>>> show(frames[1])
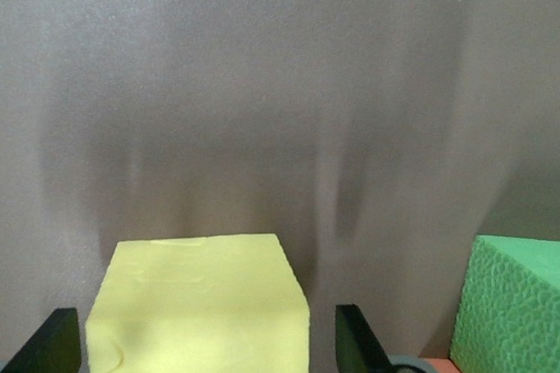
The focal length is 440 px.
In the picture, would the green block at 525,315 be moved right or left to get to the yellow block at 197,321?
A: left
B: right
A: left
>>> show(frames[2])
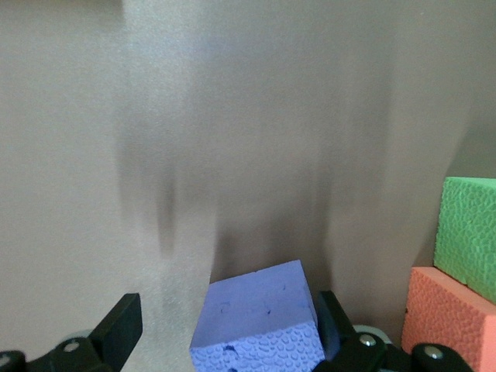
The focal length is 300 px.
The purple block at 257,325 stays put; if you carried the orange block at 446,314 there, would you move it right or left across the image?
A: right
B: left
B: left
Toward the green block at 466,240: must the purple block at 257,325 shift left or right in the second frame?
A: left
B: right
B: right
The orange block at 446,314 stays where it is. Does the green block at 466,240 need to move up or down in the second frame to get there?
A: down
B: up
A: down
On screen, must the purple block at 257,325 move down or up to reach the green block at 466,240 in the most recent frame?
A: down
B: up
B: up
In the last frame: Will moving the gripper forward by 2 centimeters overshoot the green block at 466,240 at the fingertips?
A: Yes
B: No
A: Yes
